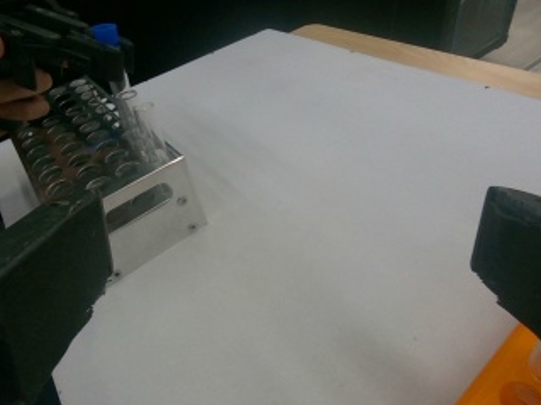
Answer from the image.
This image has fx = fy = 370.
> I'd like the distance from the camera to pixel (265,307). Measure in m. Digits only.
0.254
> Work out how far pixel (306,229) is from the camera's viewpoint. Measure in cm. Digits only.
30.2
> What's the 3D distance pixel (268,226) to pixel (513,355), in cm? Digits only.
18.8
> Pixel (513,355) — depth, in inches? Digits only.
6.5
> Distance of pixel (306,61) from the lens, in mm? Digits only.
537
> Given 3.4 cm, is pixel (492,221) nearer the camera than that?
no
